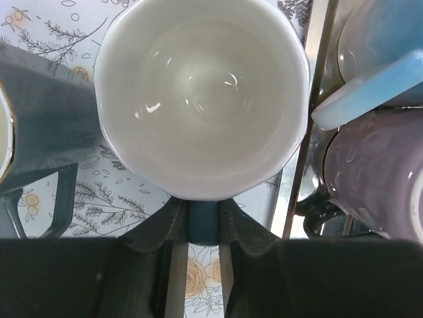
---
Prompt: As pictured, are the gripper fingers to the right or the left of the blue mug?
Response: right

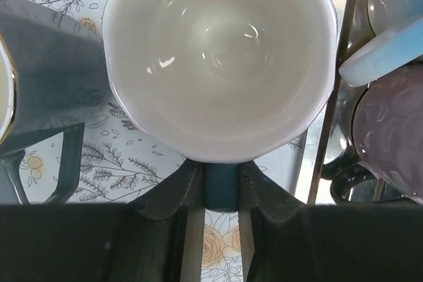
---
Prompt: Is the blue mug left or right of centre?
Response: left

